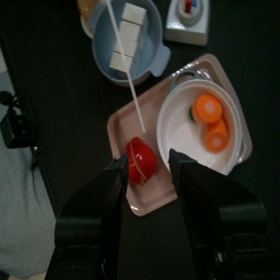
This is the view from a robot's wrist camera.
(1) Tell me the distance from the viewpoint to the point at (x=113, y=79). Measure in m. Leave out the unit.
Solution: 0.282
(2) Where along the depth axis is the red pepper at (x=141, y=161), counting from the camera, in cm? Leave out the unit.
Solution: 27.4
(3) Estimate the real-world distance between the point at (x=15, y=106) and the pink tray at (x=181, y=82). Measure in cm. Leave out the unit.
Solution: 34.5
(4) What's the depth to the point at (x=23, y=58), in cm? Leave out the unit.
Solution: 37.6
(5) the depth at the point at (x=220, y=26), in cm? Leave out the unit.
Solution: 29.9
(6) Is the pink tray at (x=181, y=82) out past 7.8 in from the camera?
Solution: Yes.
